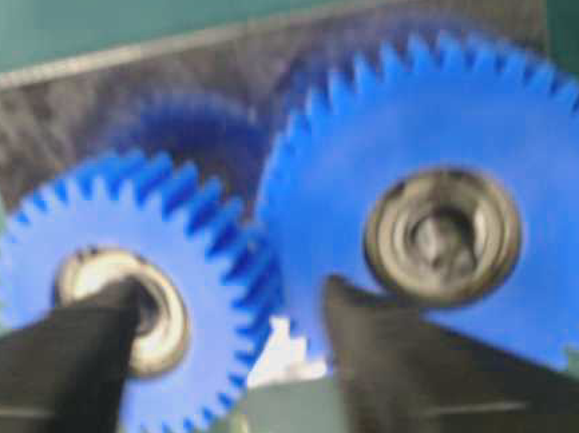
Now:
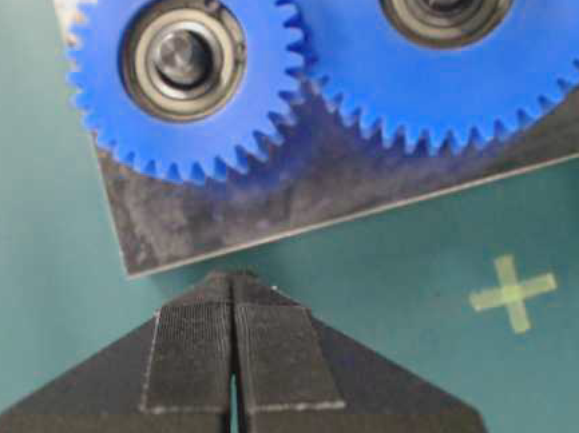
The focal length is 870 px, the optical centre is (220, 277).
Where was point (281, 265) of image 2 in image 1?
hidden
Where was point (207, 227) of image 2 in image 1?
hidden
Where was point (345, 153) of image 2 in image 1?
hidden
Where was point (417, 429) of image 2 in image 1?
on the gripper
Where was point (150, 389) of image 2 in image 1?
on the gripper
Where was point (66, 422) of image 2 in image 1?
on the gripper
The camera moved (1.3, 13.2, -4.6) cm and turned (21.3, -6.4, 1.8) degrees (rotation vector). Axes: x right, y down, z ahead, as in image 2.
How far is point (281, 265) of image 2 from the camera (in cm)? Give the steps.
Match in image 1: hidden, so can't triangulate
Estimated depth ≈ 29.0 cm
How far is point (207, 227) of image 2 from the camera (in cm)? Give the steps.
Match in image 1: hidden, so can't triangulate
Estimated depth ≈ 27.1 cm
